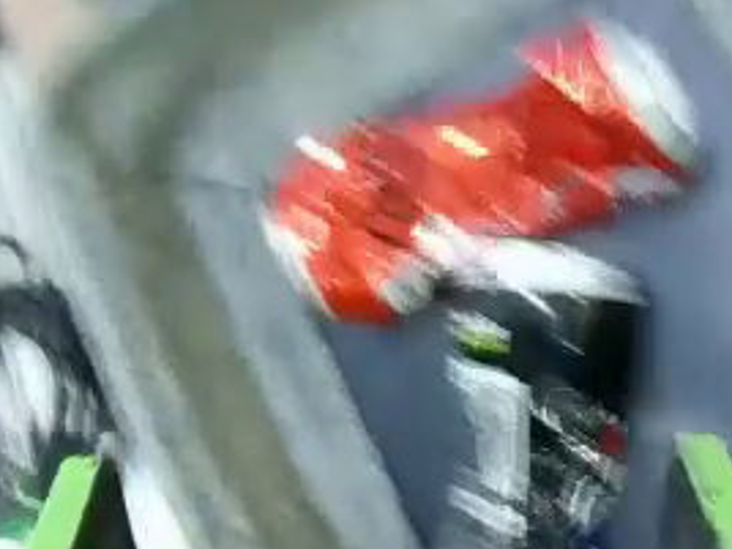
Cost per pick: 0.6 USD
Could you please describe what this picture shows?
This is a blurry view of a crumpled red and white object and a dark item with pale markings on a blue-grey surface beside a raised grey edge, with green gripper tips at the lower corners.
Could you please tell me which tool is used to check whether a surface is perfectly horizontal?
A spirit level
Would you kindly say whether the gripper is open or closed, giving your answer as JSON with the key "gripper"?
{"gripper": "open"}
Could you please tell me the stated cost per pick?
The stated cost per pick is 0.6 USD.
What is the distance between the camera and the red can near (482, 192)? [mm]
Around 283 mm
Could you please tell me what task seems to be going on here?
The gripper seems to be moving in to pick up one of the items.
